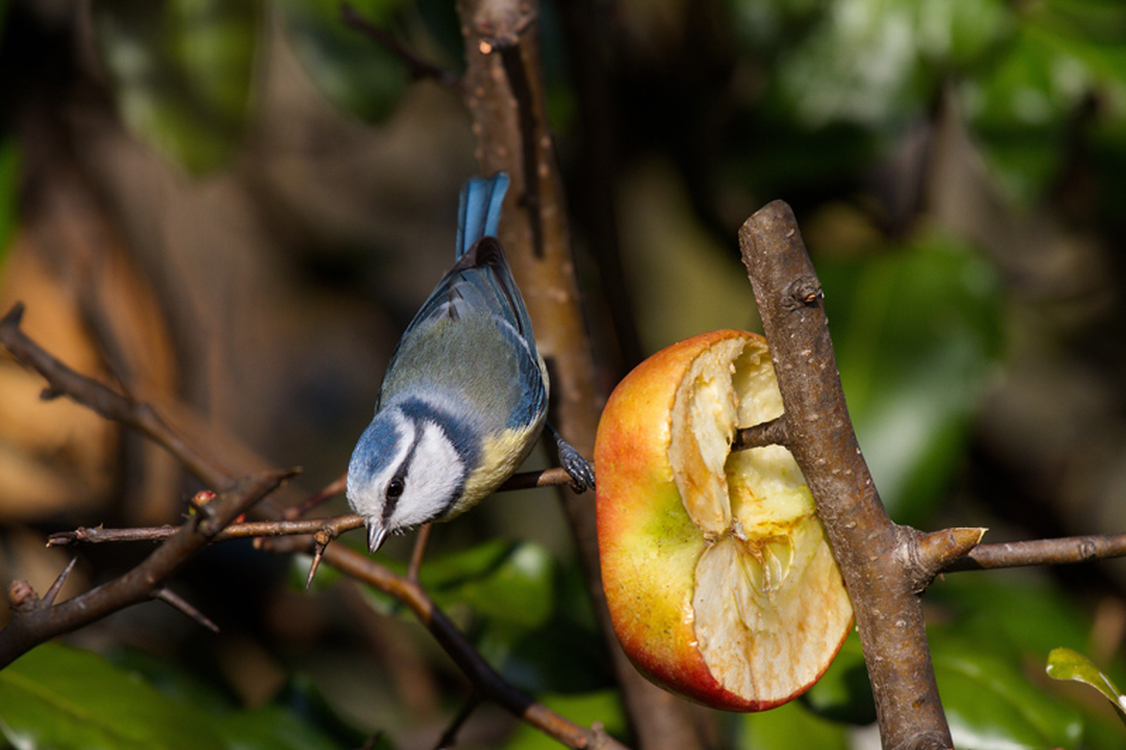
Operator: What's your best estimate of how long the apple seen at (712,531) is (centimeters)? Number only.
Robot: 6
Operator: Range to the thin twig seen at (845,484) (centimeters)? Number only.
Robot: 21
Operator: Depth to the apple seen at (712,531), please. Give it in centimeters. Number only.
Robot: 23
